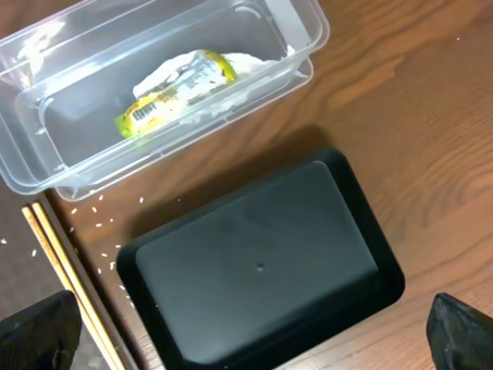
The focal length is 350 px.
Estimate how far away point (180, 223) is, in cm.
39.1
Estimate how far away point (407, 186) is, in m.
0.43
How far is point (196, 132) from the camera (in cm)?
40.8
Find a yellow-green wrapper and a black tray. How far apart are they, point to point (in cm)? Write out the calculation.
Yellow-green wrapper: at (171, 93), depth ~ 37.3 cm
Black tray: at (253, 267), depth ~ 40.5 cm
Difference in the image plane ~ 20.9 cm
Depth difference = 40.5 - 37.3 = 3.2 cm
Total distance = sqrt(difference in the image plane**2 + depth difference**2) = sqrt(20.9**2 + 3.2**2) = 21.1 cm
